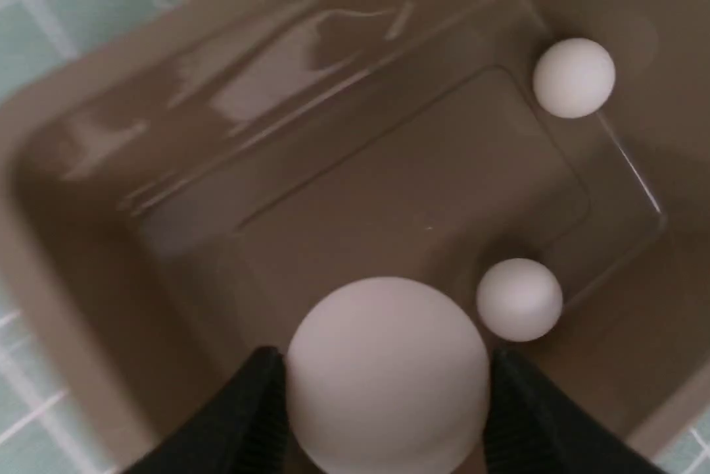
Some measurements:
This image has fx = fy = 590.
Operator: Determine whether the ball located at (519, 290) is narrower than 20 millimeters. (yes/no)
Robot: no
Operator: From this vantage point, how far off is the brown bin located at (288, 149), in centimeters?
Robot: Looks like 29.5 centimeters.
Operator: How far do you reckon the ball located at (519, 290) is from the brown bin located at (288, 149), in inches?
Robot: About 5.2 inches.
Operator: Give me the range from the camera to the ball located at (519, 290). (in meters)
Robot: 0.278 meters or so.
